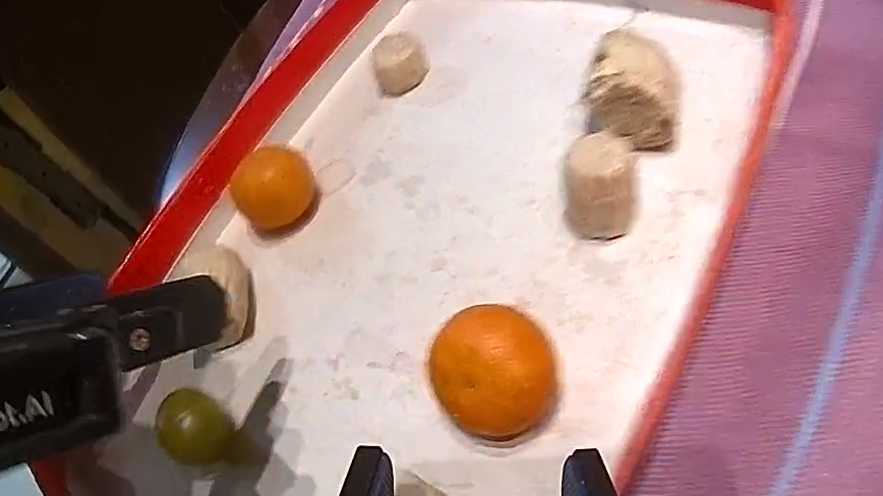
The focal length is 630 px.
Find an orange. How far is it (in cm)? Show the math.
Position in the image: (489, 365)
Opposite edges: (462, 310), (524, 432)
Apparent span = sqrt((524 - 462)^2 + (432 - 310)^2) = 137 px
Actual span: about 3.5 cm
Depth = focal length * actual span / apparent span = 630 * 3.5 / 137 = 16.1 cm
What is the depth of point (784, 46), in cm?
17.7
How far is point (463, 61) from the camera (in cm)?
26.3
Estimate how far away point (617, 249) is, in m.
0.192
